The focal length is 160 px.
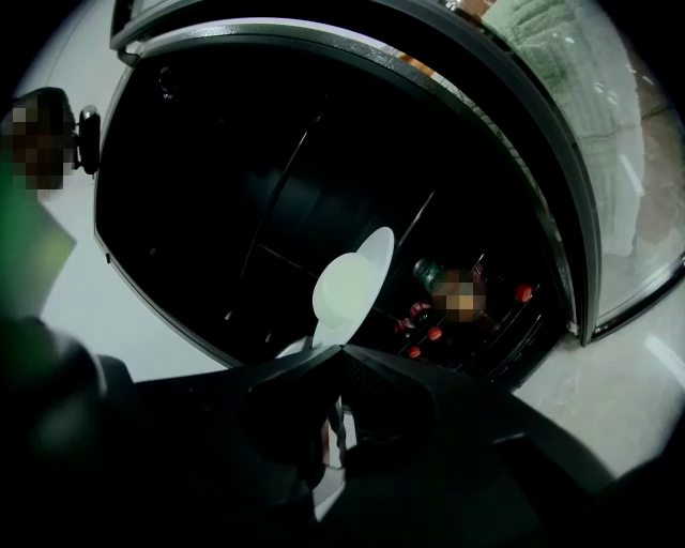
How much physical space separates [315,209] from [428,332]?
0.392 metres

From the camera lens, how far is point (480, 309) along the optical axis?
264 millimetres

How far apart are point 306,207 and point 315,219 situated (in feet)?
0.128

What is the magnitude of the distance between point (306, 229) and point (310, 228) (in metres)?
0.012

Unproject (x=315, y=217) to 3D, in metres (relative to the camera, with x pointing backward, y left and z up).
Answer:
(-0.396, 0.068, 0.127)

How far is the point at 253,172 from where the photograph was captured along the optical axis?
14.18 inches

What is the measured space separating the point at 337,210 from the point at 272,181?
0.610 ft

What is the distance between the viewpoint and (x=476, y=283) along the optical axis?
0.254 metres

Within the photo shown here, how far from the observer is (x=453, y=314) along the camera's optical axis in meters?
0.276

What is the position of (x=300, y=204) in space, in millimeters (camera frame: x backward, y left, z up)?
(-388, 106, 160)

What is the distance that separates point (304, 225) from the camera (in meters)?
0.404

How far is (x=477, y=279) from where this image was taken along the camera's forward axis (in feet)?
0.830

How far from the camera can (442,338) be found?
31.1 cm

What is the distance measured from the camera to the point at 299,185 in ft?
1.218

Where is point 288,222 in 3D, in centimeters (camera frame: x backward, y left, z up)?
(-40.3, 14.0, 12.0)

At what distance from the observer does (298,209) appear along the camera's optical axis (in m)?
0.392
